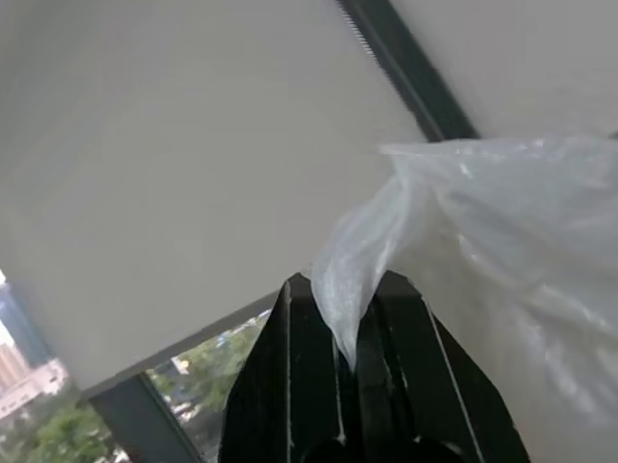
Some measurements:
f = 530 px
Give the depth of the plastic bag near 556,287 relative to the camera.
Approx. 4.0in.
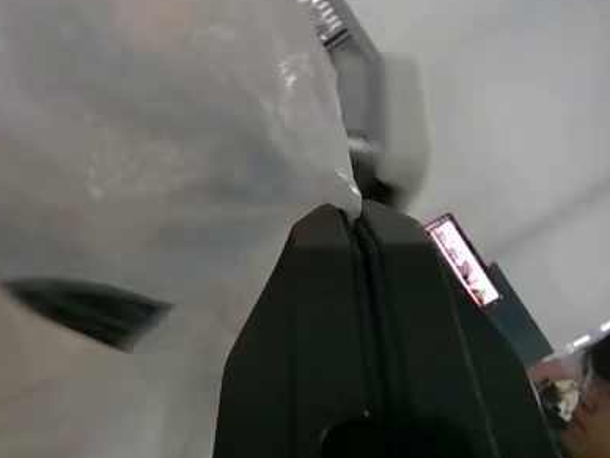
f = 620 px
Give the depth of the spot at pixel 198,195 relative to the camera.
Approx. 4.1in.
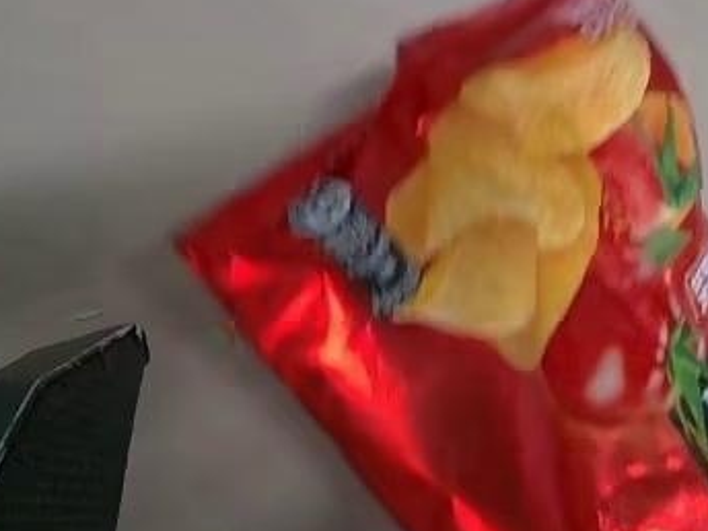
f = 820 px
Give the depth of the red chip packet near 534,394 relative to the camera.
Approx. 5.3in.
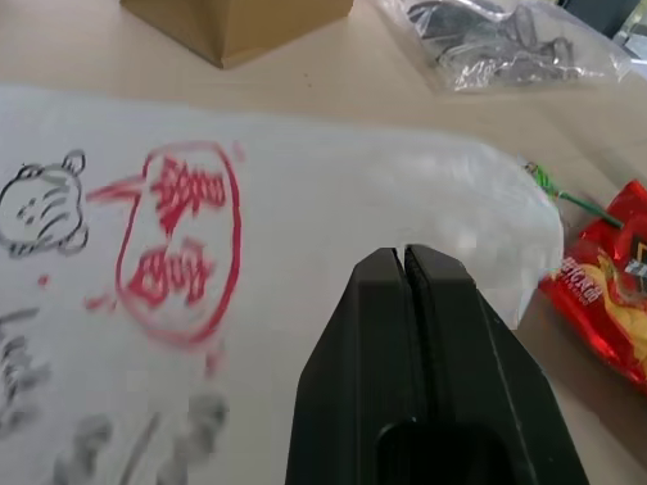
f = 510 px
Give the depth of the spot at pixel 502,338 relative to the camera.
Approx. 2.6in.
